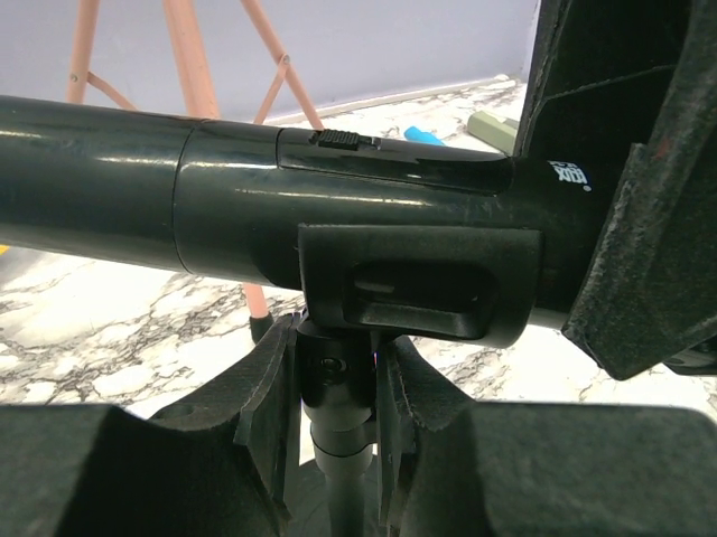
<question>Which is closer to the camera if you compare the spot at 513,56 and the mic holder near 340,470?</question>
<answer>The mic holder near 340,470.</answer>
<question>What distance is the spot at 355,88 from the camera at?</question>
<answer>About 68.8 cm.</answer>
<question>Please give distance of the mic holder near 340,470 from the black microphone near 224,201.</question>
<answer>About 8.6 cm.</answer>
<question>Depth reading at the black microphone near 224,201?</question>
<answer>About 8.9 cm.</answer>
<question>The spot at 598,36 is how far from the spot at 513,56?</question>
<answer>About 82.3 cm.</answer>
